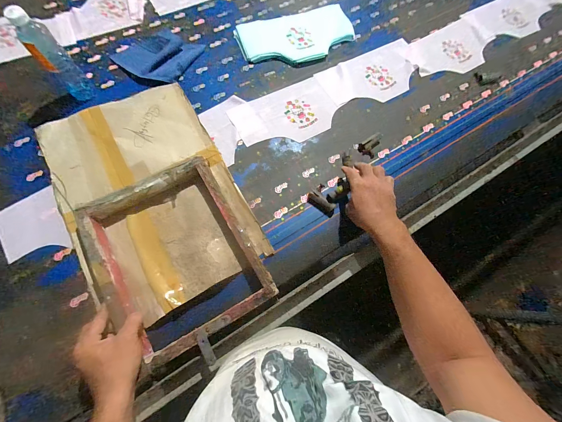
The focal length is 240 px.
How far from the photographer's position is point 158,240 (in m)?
0.498

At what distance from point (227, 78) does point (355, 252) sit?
56.0 centimetres

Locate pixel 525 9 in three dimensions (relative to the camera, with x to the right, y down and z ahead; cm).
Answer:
(83.5, -68.7, 83.1)

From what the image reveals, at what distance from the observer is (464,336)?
34.2cm

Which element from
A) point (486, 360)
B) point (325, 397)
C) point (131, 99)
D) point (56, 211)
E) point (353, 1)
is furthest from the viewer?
point (353, 1)

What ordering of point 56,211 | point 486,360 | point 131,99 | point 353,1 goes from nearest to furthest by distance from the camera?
1. point 486,360
2. point 56,211
3. point 131,99
4. point 353,1

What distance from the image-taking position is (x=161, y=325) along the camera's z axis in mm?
453

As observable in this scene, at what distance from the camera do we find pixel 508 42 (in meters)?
0.774

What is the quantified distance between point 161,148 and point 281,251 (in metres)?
0.369

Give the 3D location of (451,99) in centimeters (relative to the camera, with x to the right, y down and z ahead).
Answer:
(47.5, -31.0, 67.8)

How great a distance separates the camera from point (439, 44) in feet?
2.460

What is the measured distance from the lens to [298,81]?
669mm

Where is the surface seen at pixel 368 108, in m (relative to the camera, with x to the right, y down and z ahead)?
(0.234, -0.274, 0.650)

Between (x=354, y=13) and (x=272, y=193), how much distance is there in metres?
0.692

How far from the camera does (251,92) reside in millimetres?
648

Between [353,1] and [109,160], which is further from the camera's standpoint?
[353,1]

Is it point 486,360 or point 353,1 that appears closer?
point 486,360

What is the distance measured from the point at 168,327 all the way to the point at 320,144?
20.26 inches

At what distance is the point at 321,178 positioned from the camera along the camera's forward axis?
0.573 m

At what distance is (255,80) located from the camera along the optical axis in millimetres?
662

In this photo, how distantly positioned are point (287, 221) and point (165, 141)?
0.346 m

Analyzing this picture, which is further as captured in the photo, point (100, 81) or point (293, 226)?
point (100, 81)

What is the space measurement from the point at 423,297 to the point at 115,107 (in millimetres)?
780
